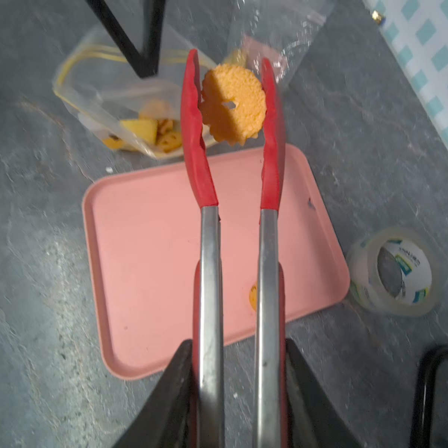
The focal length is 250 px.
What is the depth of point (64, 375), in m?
0.262
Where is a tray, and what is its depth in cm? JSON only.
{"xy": [141, 213], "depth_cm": 32.1}
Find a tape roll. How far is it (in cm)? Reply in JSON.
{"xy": [415, 299], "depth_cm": 31.2}
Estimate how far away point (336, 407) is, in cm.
29.7
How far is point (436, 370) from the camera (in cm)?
31.1
